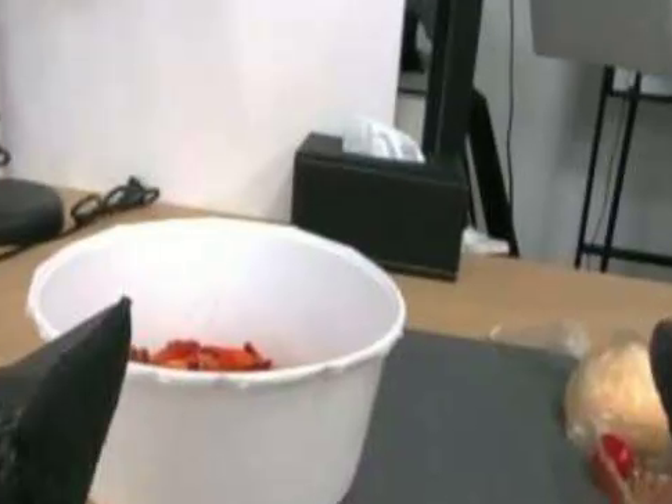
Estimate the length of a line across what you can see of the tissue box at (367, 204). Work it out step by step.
True span ≈ 19.4 cm
Edges: (292, 188), (463, 226)
Span in pixels = √((463 - 292)² + (226 - 188)²) = 175 px
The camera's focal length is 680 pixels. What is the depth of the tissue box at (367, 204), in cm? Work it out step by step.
Depth = focal length · true span / span in pixels = 680 · 19.4 / 175 = 75.4 cm
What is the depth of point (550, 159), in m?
3.05
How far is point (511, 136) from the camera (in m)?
3.05
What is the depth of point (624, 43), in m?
1.83
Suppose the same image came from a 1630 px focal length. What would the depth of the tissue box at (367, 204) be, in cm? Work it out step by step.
Depth = focal length · true span / span in pixels = 1630 · 19.4 / 175 = 180.7 cm
